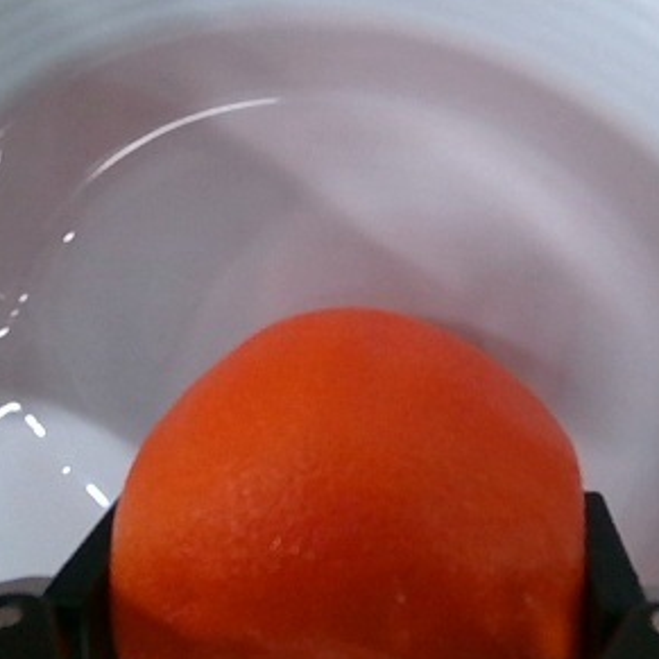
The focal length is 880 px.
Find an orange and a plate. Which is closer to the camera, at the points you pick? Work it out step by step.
Orange: at (349, 544), depth ~ 11.3 cm
Plate: at (193, 57), depth ~ 14.3 cm
Compare the depths: 11.3 < 14.3
Answer: orange
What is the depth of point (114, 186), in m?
0.158
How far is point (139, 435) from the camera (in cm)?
18.0
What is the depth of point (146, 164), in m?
0.155
